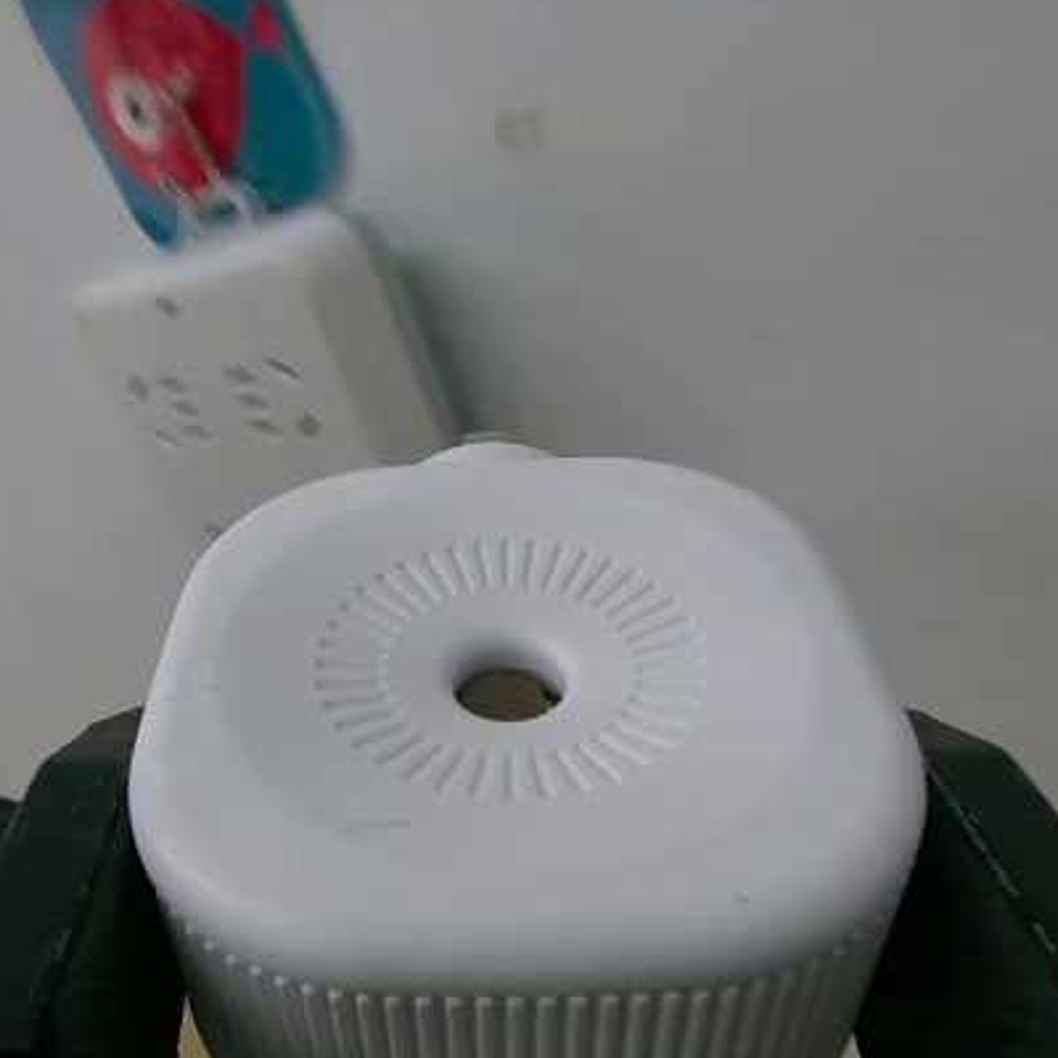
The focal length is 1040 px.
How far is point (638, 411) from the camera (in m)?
0.23
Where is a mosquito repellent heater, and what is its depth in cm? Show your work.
Position in the image: (525, 789)
Opposite edges: (135, 833), (912, 848)
Span in pixels = √((912 − 135)² + (848 − 833)²) = 777 px
Physical span ≈ 5.1 cm
Depth = focal length × physical span / span in pixels = 1040 × 5.1 / 777 = 6.8 cm
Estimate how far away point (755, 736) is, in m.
0.07
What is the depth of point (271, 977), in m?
0.06
